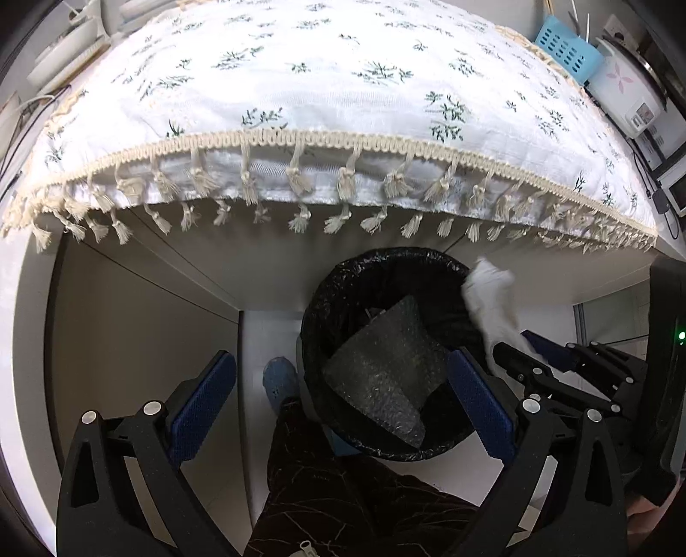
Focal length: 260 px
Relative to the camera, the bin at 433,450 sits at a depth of 275 mm.
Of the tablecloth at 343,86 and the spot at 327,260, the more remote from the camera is the spot at 327,260.
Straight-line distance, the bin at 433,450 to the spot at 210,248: 398 mm.
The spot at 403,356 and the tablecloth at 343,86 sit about 390 mm from each other.
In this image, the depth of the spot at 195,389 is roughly 75 mm.
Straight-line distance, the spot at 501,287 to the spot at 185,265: 440 mm.
